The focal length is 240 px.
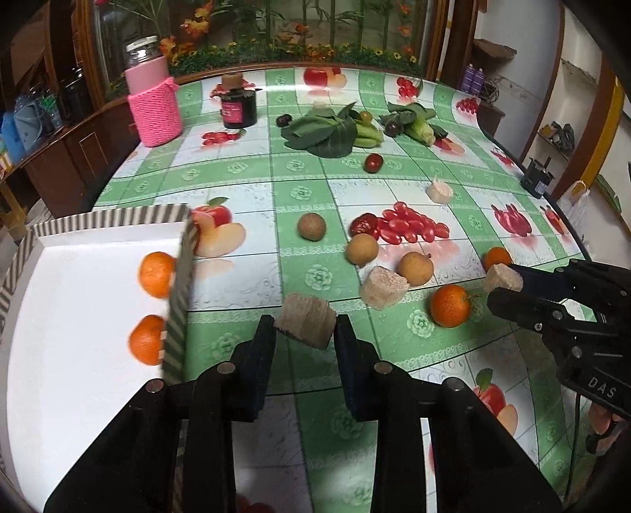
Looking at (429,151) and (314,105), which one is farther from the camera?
(314,105)

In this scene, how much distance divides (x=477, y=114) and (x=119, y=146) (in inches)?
60.72

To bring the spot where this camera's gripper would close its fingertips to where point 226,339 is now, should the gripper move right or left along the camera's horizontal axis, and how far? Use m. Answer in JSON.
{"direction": "left", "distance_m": 0.050}

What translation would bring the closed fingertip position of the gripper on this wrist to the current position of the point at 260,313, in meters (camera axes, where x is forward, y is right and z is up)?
(0.030, -0.029, -0.002)

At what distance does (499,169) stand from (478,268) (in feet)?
1.014

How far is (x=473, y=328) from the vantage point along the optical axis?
15.3cm

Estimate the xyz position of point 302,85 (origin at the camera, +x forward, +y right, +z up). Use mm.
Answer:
(403, -3, 352)

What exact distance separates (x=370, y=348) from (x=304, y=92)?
0.489m

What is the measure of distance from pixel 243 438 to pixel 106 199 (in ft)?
1.008

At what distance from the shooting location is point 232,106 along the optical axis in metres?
0.301

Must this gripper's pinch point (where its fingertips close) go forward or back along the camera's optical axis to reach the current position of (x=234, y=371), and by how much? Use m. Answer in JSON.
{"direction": "back", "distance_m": 0.055}

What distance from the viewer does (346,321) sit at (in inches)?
4.34

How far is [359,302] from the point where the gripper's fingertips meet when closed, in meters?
0.055

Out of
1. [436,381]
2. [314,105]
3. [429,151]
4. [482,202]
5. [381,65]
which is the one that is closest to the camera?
[436,381]

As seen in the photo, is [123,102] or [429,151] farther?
[123,102]

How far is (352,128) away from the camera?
270mm

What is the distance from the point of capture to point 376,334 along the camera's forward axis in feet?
0.502

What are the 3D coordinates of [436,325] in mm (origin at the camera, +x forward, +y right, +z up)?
(156, 98, -49)

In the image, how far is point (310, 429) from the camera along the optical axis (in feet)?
0.376

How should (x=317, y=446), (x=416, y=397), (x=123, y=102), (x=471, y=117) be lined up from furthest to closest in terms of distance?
(x=123, y=102) → (x=471, y=117) → (x=317, y=446) → (x=416, y=397)

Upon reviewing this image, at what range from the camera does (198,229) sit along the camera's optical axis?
20.3 cm

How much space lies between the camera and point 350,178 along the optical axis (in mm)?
254

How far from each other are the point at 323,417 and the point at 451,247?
7.29 inches

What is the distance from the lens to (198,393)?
63 millimetres

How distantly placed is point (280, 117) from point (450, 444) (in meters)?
0.397

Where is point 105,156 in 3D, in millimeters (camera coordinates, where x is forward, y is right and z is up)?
(893, -1063, 547)

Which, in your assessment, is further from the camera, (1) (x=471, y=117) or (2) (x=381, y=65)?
(2) (x=381, y=65)
